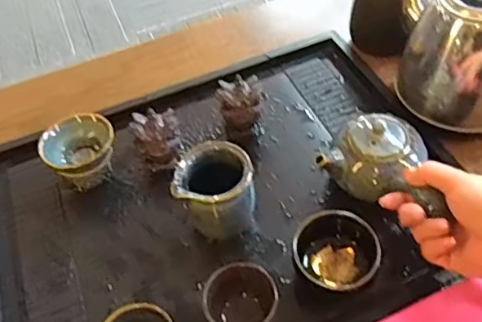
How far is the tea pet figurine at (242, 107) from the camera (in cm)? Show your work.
Edges: (238, 74), (238, 141)
Real span: about 7.5 cm
Span in the image = 141 - 74 = 67 px
Focal length: about 550 px
Depth = focal length * real span / span in the image = 550 * 7.5 / 67 = 61.6 cm
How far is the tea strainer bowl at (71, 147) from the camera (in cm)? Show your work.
Edges: (79, 113), (79, 191)
Real span: about 8.2 cm
Span in the image = 191 - 113 = 78 px
Depth = focal length * real span / span in the image = 550 * 8.2 / 78 = 57.8 cm
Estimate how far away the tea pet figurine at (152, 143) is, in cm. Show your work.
Edges: (154, 109), (154, 172)
Real span: about 6.6 cm
Span in the image = 172 - 109 = 63 px
Depth = focal length * real span / span in the image = 550 * 6.6 / 63 = 57.6 cm
